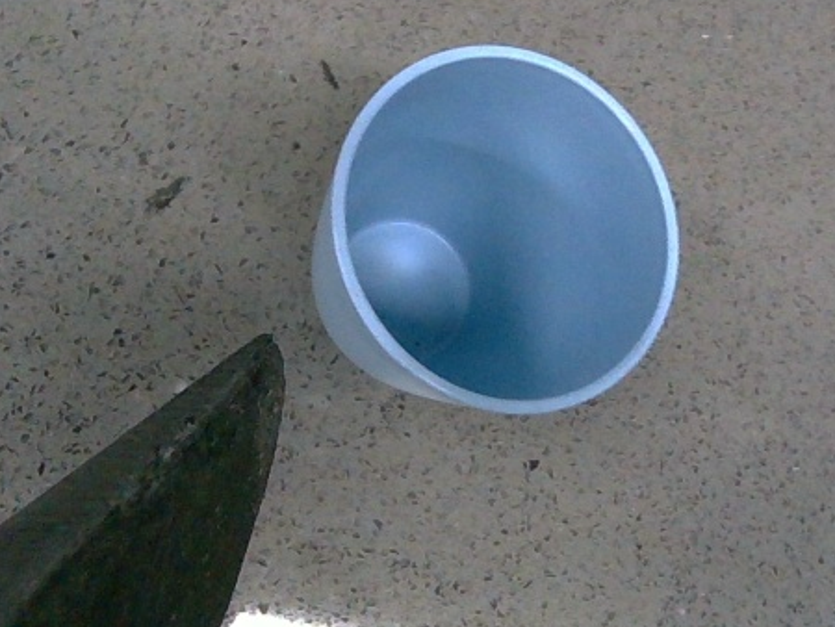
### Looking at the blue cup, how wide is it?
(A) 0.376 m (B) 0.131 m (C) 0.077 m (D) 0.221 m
C

